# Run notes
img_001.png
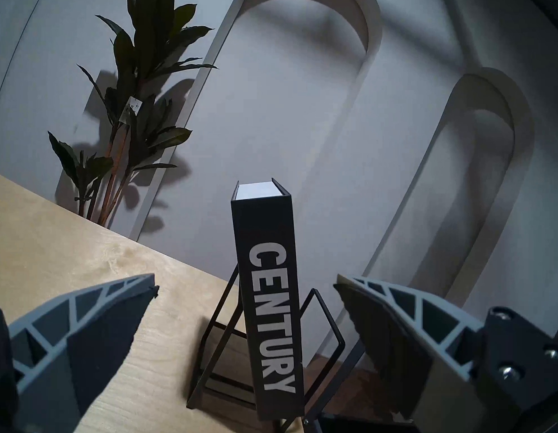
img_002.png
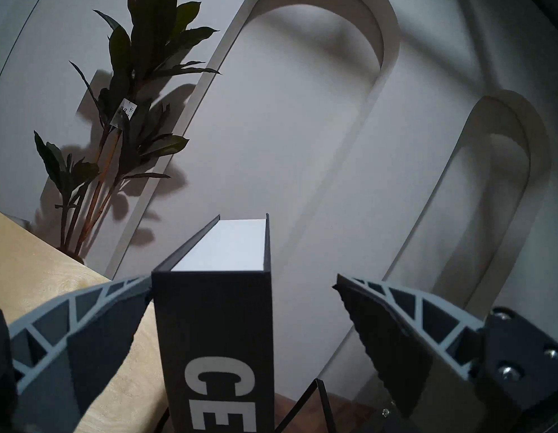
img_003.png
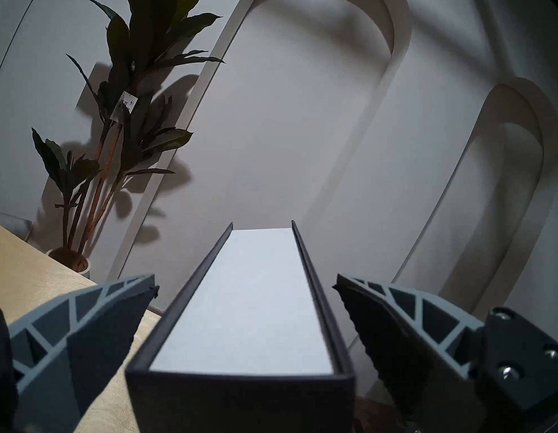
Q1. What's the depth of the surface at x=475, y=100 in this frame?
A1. Approximately 1.28 m.

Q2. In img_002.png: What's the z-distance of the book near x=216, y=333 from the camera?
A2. It's roughly 0.10 m from the lens.

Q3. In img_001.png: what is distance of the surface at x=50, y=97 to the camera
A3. Somewhere near 1.36 m.

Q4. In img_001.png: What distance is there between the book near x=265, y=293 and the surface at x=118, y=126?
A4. roughly 1.31 m

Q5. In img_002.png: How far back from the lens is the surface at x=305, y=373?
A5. Roughly 1.51 m from the viewpoint.

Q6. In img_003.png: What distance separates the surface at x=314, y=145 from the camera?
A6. It's 1.43 m away.

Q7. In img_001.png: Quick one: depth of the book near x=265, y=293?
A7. Approximately 0.22 m.

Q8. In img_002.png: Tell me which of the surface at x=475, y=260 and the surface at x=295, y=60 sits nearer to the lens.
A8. Pretty sure it's the surface at x=295, y=60.

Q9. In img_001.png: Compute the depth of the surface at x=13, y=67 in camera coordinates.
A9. Maybe 1.27 m.

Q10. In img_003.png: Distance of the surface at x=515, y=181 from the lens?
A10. 1.58 m or so.

